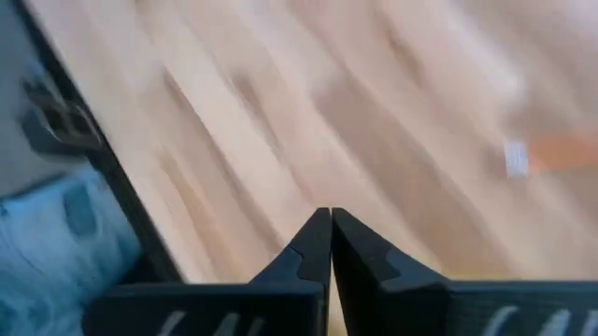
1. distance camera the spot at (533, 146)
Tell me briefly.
That's 21.2 cm.
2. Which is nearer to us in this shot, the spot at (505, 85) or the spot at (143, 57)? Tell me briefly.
It's the spot at (505, 85).
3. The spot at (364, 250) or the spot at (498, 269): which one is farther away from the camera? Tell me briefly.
The spot at (498, 269) lies farther out.
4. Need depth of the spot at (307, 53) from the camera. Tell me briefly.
Close to 25.7 cm.
